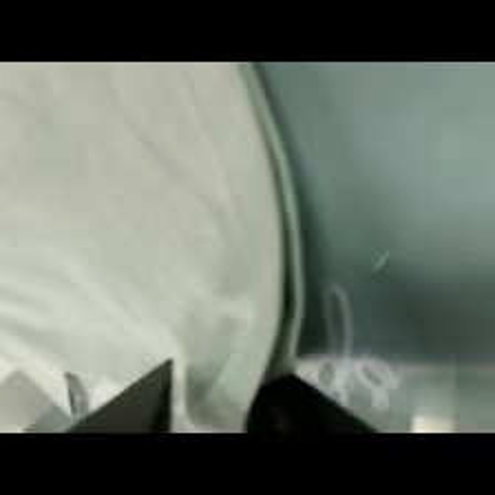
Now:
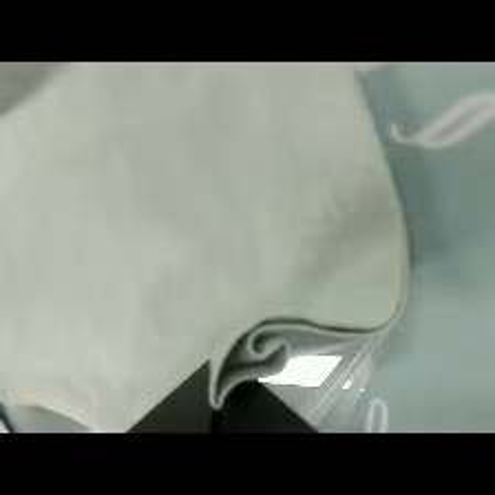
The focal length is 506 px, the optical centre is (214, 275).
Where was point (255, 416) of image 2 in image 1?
on the gripper
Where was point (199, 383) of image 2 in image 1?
on the gripper
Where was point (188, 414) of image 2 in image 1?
on the gripper
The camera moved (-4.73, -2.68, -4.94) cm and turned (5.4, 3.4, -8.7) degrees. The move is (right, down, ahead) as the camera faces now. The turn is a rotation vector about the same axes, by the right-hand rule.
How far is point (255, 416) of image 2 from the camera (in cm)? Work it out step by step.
Same point in image 1: it moves with the camera, so can't triangulate
Estimated depth ≈ 14.1 cm
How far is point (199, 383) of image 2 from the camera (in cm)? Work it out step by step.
Same point in image 1: it moves with the camera, so can't triangulate
Estimated depth ≈ 16.6 cm
